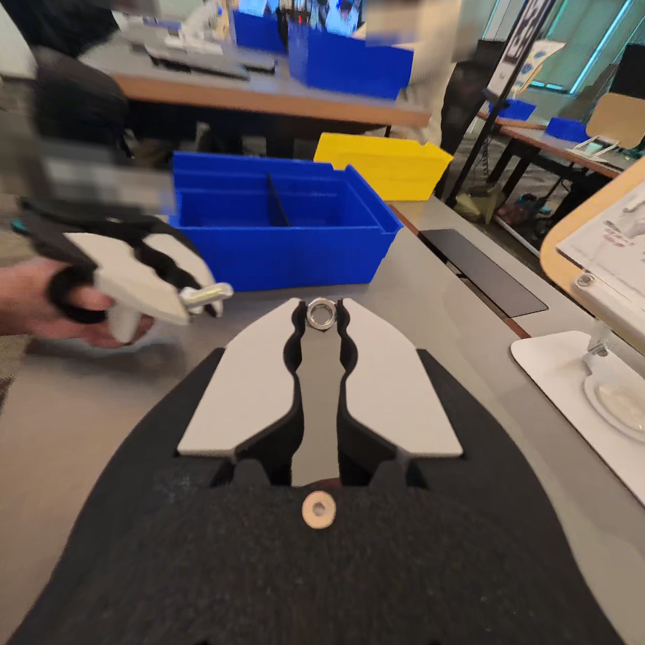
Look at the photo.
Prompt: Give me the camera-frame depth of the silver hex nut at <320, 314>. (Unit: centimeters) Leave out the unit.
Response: 14.1

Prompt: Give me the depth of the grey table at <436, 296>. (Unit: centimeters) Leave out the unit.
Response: 42.7

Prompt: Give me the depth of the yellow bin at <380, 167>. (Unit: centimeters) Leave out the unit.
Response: 56.8

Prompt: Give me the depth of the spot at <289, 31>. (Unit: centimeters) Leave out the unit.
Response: 71.2

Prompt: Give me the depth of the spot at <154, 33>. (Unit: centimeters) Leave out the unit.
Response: 95.3

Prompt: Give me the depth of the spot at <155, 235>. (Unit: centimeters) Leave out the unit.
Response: 21.2

